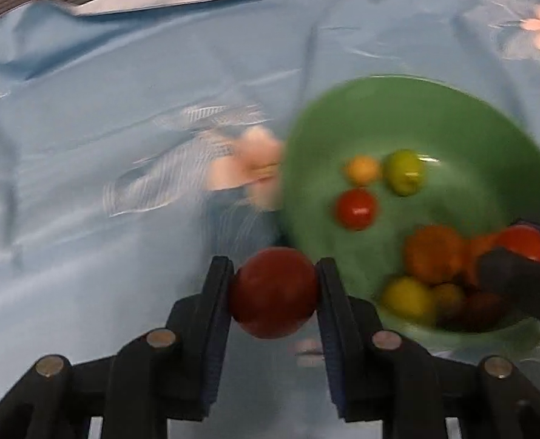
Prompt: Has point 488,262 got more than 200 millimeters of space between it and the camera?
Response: No.

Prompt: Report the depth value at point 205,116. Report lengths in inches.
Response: Around 13.1 inches.

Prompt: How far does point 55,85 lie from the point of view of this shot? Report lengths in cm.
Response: Around 37.1 centimeters.

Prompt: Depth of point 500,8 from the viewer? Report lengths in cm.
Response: Around 45.9 centimeters.

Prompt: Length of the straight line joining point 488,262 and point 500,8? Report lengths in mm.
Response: Around 585 millimeters.

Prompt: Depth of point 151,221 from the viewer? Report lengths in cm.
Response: Around 26.6 centimeters.

